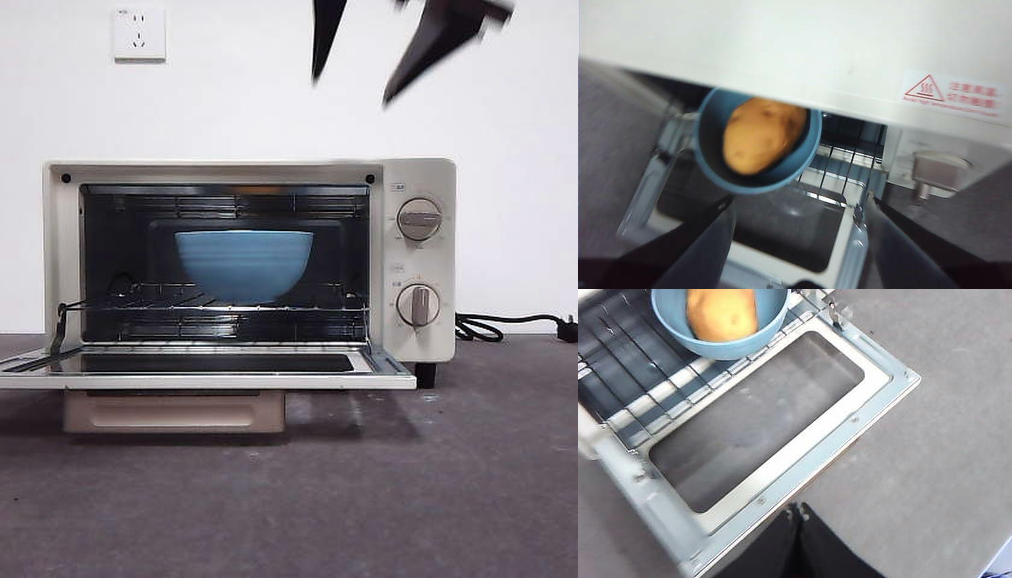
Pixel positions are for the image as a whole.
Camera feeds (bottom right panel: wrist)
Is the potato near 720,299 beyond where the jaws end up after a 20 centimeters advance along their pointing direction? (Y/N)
Y.
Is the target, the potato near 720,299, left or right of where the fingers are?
left
